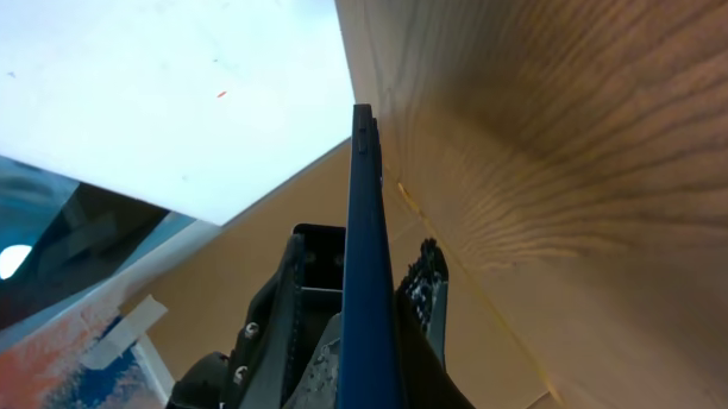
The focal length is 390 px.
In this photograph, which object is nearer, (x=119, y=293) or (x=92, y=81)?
(x=92, y=81)

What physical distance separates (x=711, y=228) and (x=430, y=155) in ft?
1.04

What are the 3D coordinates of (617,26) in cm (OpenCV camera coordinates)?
(9.7, -6.8, 14.7)

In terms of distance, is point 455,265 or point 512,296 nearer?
point 512,296

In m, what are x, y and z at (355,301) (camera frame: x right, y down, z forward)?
(-0.002, 0.020, 0.078)

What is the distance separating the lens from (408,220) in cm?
75.1

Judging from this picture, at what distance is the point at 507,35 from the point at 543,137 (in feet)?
0.22

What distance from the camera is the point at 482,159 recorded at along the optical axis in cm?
34.0

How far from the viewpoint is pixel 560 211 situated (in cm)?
27.2

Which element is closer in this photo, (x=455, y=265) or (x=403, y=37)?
(x=403, y=37)

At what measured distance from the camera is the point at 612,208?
0.22m

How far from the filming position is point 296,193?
0.78m

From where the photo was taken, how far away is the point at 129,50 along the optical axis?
0.33 m

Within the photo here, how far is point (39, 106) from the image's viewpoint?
1.108 feet

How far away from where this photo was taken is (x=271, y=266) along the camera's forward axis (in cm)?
75.8

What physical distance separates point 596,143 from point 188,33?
340 mm

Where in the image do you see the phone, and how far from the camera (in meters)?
(364, 266), 0.086 meters

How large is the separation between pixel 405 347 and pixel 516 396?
0.73 meters

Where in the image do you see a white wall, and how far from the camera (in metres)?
(163, 89), 0.393 metres
